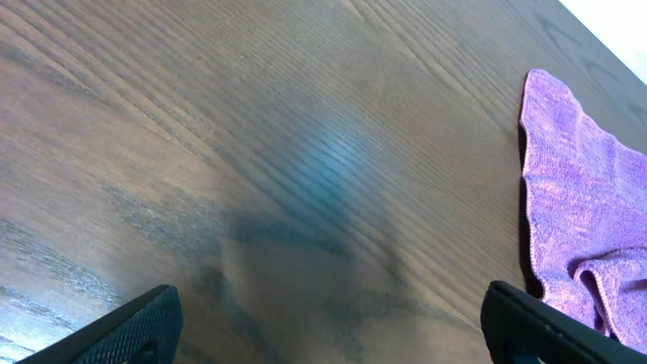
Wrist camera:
How far apart are the fingertips and the cloth at x=576, y=197 in cm?
Answer: About 33.7 centimeters
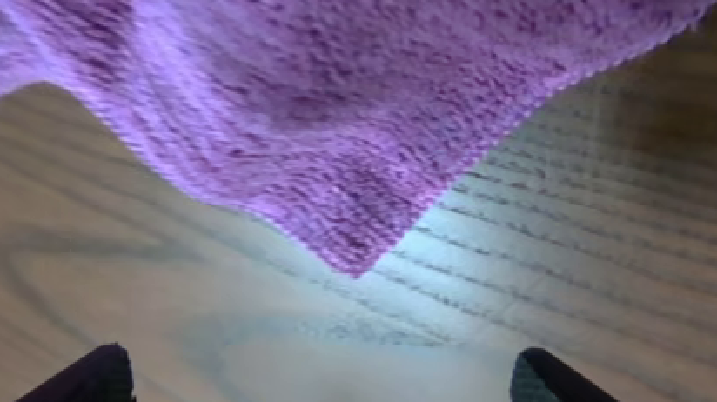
How far apart are the fingertips and the fabric at x=354, y=202 in cm?
Answer: About 5.2 centimeters
